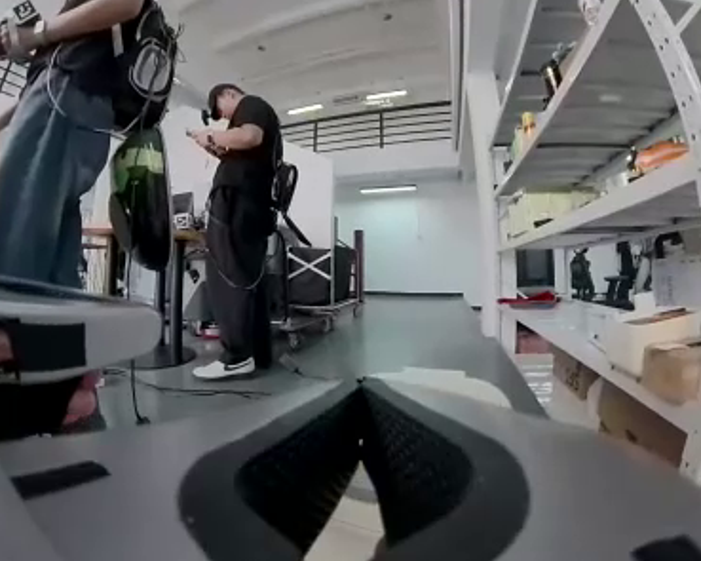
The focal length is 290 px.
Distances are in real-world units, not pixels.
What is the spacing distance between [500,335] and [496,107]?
1.857 m

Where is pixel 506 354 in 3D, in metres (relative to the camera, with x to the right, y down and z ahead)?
(1.000, 0.500, 1.719)

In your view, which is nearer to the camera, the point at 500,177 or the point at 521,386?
the point at 521,386

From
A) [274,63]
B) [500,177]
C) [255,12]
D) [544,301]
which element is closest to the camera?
[544,301]

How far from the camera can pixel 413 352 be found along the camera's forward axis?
1971 mm

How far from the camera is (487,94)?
6.444ft

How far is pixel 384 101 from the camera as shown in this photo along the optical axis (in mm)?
6017

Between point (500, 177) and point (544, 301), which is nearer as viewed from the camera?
point (544, 301)

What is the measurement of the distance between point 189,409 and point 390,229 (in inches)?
187.93

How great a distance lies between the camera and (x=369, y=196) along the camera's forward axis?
545.8cm

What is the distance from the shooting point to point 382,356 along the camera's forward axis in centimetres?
189.0

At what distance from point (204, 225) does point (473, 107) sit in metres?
2.260

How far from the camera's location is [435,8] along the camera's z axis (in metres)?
3.762

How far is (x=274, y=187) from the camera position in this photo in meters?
1.431

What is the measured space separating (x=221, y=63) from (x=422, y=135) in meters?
5.228

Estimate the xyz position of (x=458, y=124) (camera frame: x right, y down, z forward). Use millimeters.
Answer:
(1413, -1994, 3229)

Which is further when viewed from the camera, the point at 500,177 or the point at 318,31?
the point at 318,31

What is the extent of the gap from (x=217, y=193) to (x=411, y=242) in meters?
4.307

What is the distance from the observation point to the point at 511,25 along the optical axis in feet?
5.227

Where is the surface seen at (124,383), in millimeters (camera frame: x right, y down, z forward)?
(-1045, 505, 1129)

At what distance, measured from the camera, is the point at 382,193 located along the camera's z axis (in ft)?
17.602

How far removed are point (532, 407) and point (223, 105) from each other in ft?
6.992

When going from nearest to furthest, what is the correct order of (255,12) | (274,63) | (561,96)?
(561,96) < (255,12) < (274,63)
